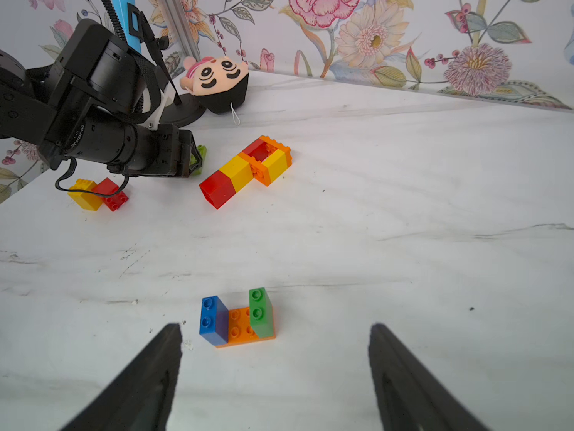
Forward gap along the gripper's pointing direction between gripper tips and the red brick at (117,201)? Round it.
32 cm
How far to the left or right of where the gripper is pointing is the red brick at (117,201)? Round it.
26 cm left
